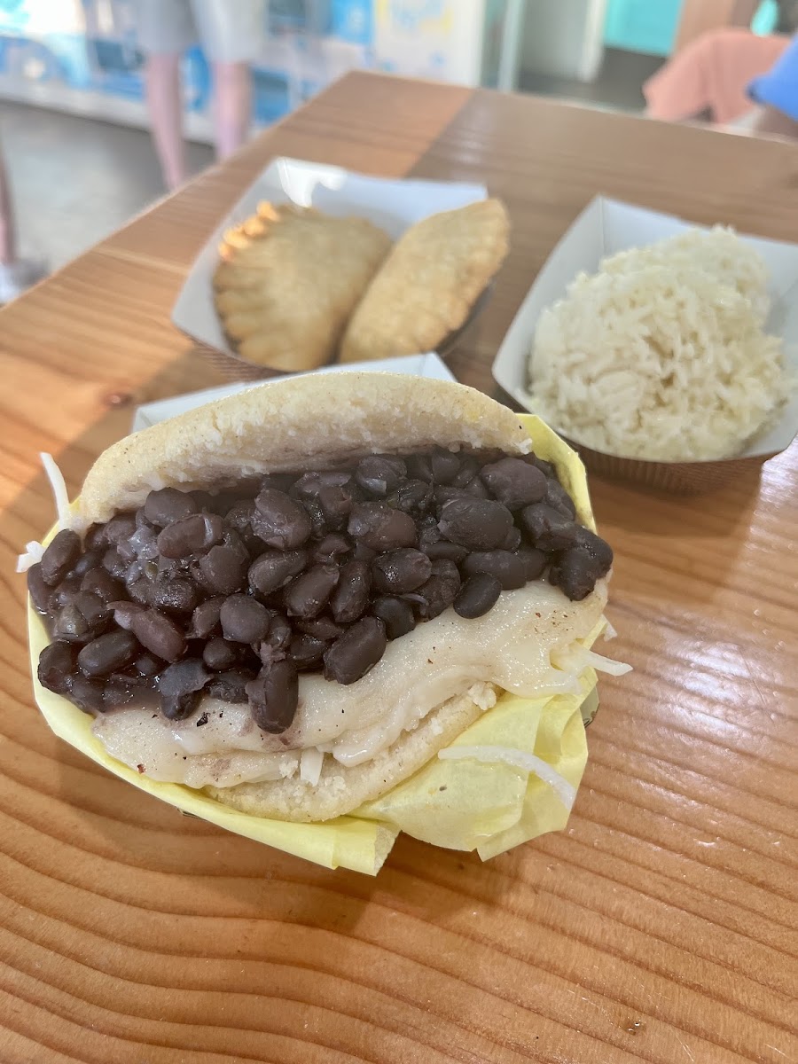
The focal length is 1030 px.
[request] Give me the range from the camera to the fried empanada at pixel (293, 282). In m, please. No need to be exact. Number only.
[reply] 0.33
[request] Wider than 0.02 m? I mean the fried empanada at pixel (293, 282).
[reply] Yes.
[request] What's the actual width across the black bean at pixel (275, 697) (m)? No need to be exact. Number only.
[reply] 0.01
[request] Which sits in front relative to the camera, the white paper food tray at pixel (222, 392) or the shredded white onion at pixel (515, 762)?
[reply] shredded white onion
